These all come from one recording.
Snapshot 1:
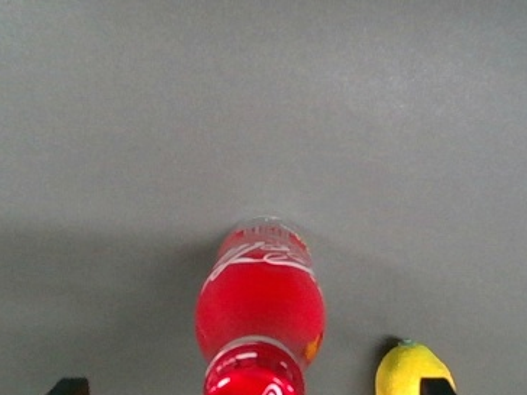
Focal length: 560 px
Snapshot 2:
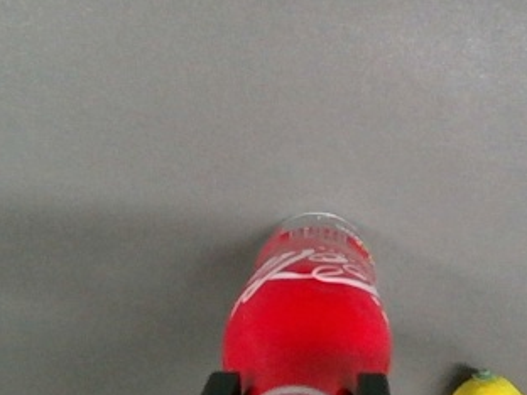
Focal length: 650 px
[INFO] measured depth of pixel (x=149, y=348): 31.6 centimeters.
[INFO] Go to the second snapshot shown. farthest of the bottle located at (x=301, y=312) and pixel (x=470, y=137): Pixel (x=470, y=137).
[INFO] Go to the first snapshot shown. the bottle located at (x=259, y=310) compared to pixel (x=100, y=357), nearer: The bottle located at (x=259, y=310).
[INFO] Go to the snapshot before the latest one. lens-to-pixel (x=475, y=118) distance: 32.3 centimeters.
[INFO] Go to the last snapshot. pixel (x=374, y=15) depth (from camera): 29.0 centimeters.
